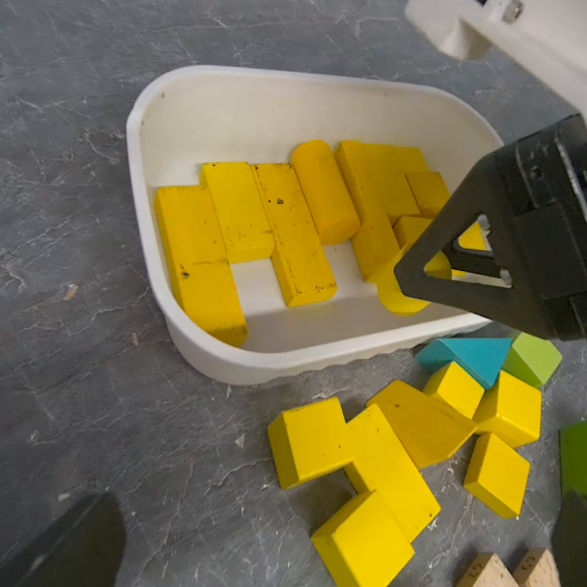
**If the yellow block at (x=303, y=270)'s image x-coordinate (increasing rightward) were mistakenly reported using the yellow cube at (x=498, y=468)'s, would the value be too small or too large?**
Too large

**After a 180-degree roll of the camera about its lens axis, is the yellow block at (x=303, y=270) pictured to the left or right of the yellow cube at (x=498, y=468)?**
Right

